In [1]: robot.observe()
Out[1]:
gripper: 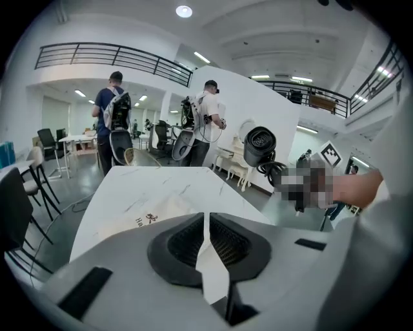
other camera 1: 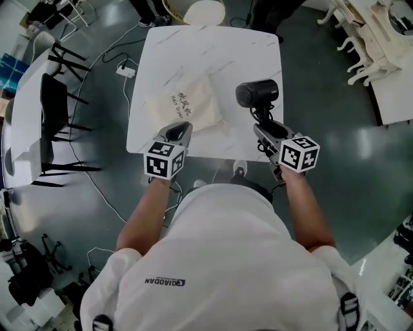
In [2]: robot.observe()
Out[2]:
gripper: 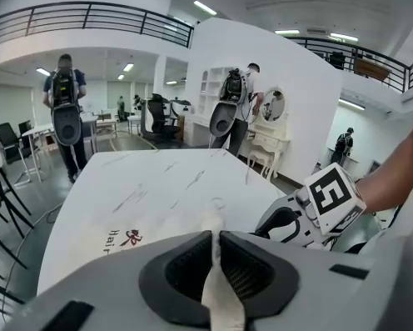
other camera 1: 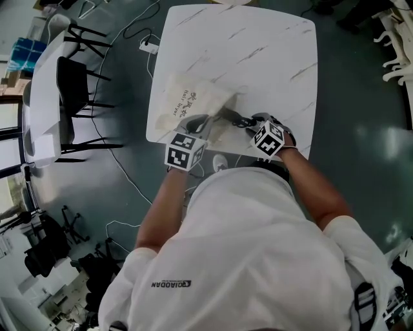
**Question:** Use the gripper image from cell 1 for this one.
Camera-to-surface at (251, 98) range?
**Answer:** around 2.10 metres

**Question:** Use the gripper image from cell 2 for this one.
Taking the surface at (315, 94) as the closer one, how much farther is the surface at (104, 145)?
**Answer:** around 1.16 metres

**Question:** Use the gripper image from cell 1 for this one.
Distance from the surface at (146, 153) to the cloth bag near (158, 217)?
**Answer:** around 3.47 metres

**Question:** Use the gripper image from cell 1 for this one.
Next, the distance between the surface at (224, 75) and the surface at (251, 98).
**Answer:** around 1.34 metres

